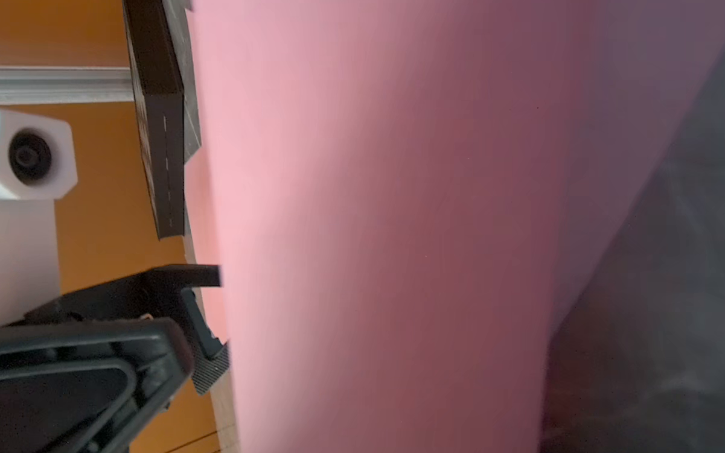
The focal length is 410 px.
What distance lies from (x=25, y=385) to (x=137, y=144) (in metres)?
0.732

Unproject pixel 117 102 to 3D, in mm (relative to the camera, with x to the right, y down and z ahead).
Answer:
(-437, -208, 751)

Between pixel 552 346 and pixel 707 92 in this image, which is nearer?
pixel 707 92

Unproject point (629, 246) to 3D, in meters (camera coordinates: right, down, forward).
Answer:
(0.043, 0.003, 0.063)

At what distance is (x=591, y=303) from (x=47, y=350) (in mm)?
137

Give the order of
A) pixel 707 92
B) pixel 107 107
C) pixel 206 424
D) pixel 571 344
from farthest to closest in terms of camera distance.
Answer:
pixel 206 424
pixel 107 107
pixel 571 344
pixel 707 92

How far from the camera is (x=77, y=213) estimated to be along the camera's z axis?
0.714 meters

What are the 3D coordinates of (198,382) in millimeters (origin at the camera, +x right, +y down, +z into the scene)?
(-86, 77, 222)

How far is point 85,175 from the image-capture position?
2.371 feet

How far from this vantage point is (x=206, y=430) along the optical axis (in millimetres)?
794

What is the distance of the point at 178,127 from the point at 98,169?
0.351m

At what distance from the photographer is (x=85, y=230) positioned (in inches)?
28.27

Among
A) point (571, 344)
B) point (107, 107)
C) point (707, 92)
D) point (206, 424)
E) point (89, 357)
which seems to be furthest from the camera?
point (206, 424)

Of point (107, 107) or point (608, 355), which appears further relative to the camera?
point (107, 107)

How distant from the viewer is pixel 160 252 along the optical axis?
76.8 cm

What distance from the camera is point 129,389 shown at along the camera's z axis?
4.59 inches

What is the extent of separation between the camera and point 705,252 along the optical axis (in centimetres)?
5.4

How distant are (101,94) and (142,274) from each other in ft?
2.140

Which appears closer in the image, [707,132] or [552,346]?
[707,132]

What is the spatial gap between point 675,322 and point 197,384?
0.222 meters

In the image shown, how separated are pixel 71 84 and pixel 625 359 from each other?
0.860 meters

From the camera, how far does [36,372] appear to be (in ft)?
0.380

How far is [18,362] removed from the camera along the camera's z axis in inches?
4.60
